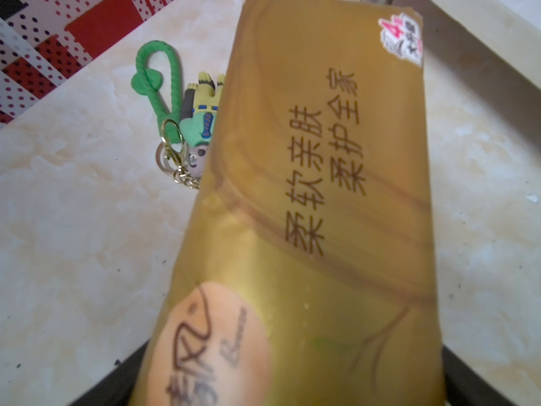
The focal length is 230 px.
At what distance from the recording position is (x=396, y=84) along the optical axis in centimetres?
7.9

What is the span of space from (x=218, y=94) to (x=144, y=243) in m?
0.099

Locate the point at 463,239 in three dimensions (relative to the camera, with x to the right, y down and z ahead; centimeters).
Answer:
(11.5, 2.0, 12.6)

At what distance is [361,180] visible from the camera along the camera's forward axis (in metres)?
0.065

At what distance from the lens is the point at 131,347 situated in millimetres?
128

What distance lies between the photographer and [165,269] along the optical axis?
13.9 cm

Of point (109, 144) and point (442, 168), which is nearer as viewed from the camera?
point (442, 168)

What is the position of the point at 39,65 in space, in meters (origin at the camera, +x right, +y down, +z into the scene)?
(-0.211, -0.119, 0.227)

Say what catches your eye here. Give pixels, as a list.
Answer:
- gold tissue pack (313, 210)

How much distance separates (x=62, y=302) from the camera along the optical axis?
14.0cm

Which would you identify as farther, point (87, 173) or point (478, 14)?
point (87, 173)

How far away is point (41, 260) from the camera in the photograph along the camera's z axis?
0.488 ft

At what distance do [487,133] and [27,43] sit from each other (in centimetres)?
37.5

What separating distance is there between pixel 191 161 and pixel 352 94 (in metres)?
0.099

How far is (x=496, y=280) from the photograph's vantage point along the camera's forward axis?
0.387 ft

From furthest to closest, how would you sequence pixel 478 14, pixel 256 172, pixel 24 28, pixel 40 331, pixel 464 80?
pixel 24 28, pixel 464 80, pixel 40 331, pixel 478 14, pixel 256 172

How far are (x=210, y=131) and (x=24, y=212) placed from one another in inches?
5.12

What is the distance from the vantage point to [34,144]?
0.177 metres
